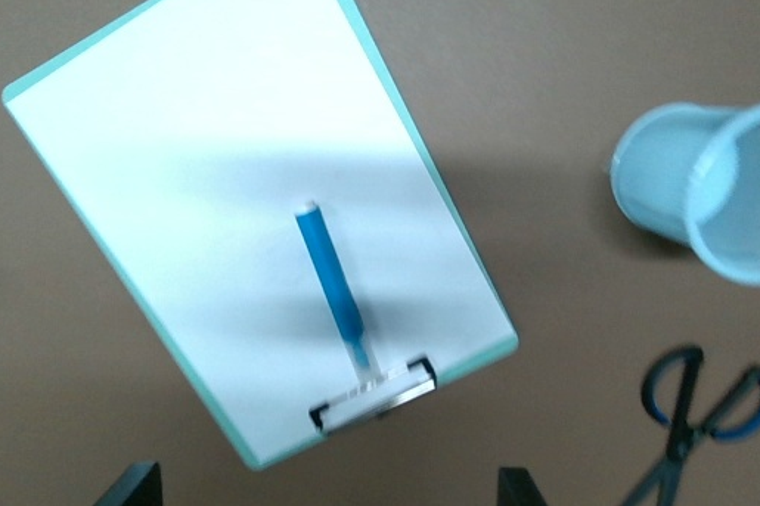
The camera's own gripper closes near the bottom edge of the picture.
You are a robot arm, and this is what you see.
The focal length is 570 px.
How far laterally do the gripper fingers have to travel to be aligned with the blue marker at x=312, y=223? Left by 26 millimetres.
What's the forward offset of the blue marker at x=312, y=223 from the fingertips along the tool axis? 212 millimetres.
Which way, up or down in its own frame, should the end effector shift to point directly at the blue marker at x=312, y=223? Up.
